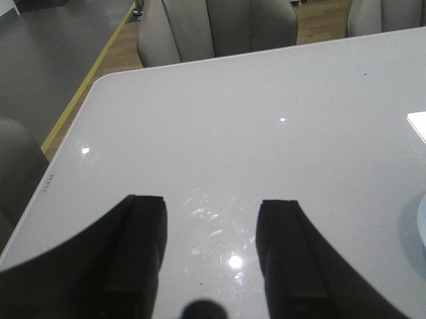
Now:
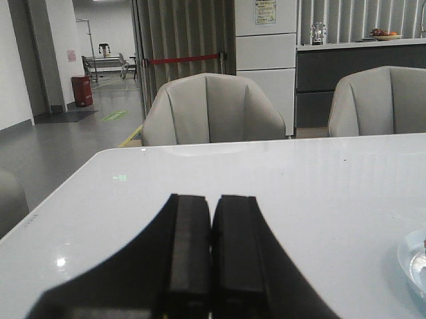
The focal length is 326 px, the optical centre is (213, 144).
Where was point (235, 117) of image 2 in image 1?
[239, 12]
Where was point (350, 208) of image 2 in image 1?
[369, 148]
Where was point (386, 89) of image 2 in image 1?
out of view
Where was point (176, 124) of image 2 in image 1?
[174, 29]
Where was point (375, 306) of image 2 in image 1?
[389, 275]
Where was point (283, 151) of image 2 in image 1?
[296, 64]
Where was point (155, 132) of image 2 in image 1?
[153, 43]
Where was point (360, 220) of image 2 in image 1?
[379, 164]
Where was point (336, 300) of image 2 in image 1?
hidden
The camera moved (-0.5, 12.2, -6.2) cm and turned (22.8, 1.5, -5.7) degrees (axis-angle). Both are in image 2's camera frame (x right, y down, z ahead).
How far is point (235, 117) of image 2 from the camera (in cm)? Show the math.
Same point in image 1: (239, 12)
Lens distortion: small
Without the rotation = (239, 12) rotated by (-22.8, -1.5, 5.7) degrees = (235, 151)
Disparity in y = 151 - 117 = 34 px
Pixels from centre = 151 - 144 = 7 px
Depth = (focal length × move down - pixels from centre × move ahead) / disparity = (326 × 12.2 - 7 × (-6.2)) / 34 = (3977.2 - (-43.4)) / 34 = 4020.6 / 34 = 118.3 cm
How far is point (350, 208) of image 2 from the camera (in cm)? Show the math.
Same point in image 1: (369, 148)
Lens distortion: small
Without the rotation = (369, 148) rotated by (-22.8, -1.5, 5.7) degrees = (365, 302)
Disparity in y = 302 - 208 = 94 px
Pixels from centre = 302 - 144 = 158 px
Depth = (focal length × move down - pixels from centre × move ahead) / disparity = (326 × 12.2 - 158 × (-6.2)) / 94 = (3977.2 - (-979.6)) / 94 = 4956.8 / 94 = 52.7 cm
